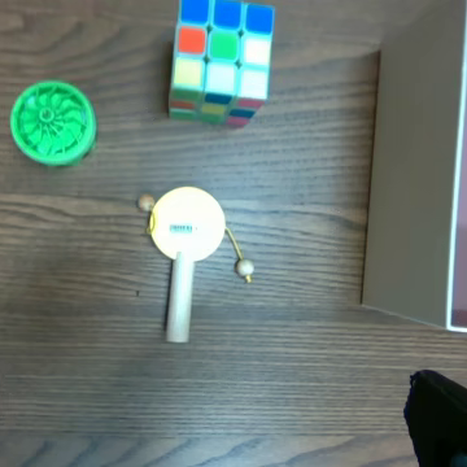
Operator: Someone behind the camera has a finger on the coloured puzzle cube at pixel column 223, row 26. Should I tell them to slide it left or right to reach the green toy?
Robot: left
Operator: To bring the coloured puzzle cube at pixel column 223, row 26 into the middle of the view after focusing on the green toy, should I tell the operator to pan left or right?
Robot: right
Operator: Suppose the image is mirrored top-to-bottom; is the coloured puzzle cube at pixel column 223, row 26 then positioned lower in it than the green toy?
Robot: yes
